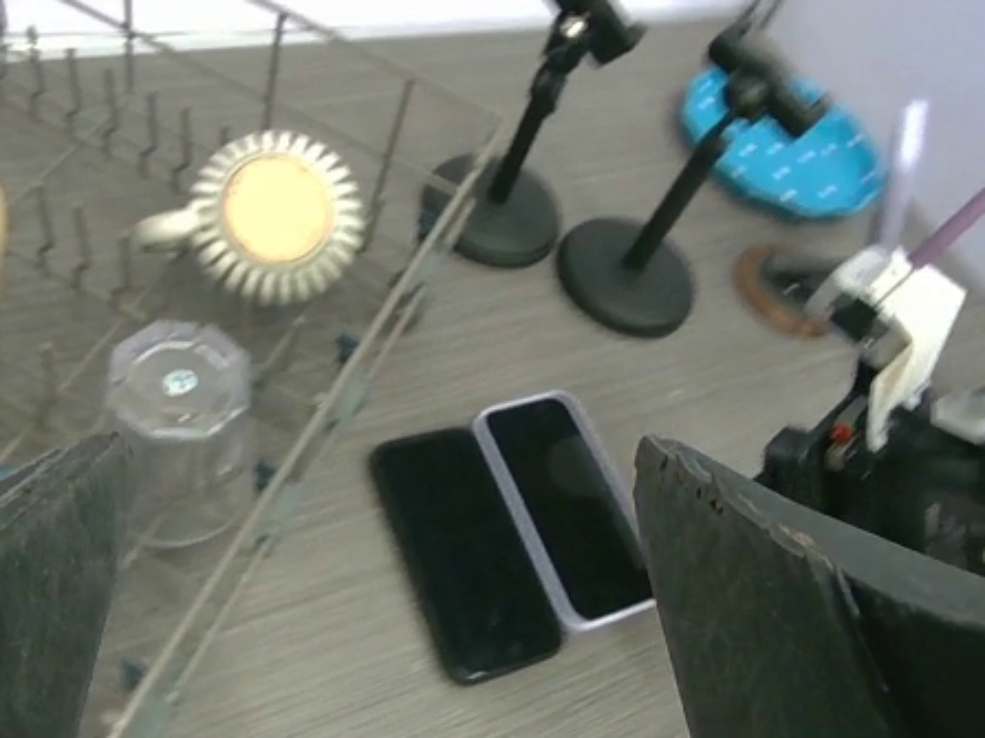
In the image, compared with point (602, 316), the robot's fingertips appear lower.
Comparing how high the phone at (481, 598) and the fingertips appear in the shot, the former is lower.
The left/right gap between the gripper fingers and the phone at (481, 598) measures 0.049 meters to the right.
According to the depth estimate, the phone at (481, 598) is 0.489 meters from the camera.
